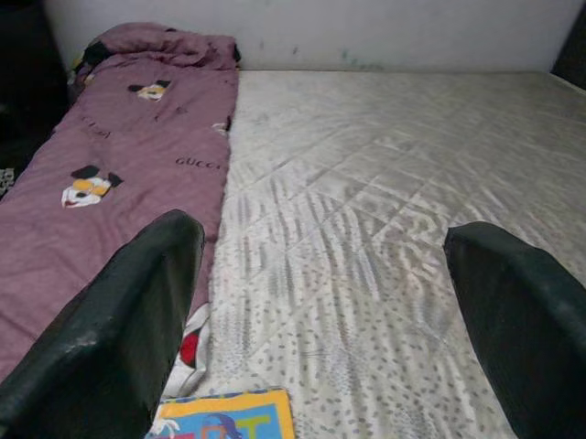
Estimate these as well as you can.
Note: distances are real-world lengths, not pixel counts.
Distance (the point at [321, 413], the point at [328, 180]) ... 494 millimeters.
camera-to-point at [366, 113] distance ... 1100 millimeters.
less depth (the point at [328, 180] vs the point at [321, 413]) ... The point at [321, 413].
depth of the point at [478, 235] ... 90 millimeters.
range to the point at [376, 365] ... 502 millimeters.
the point at [168, 75] depth value ... 1149 millimeters.
estimated depth of the point at [105, 91] ... 1050 millimeters.
